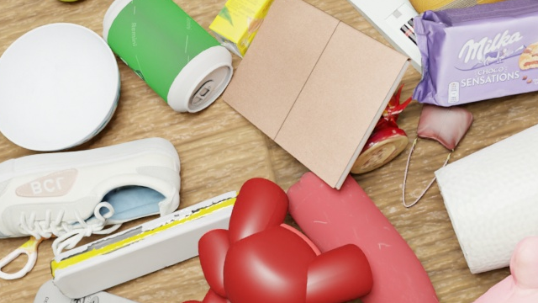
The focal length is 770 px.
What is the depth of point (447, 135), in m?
0.80
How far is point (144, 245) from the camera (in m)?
0.78
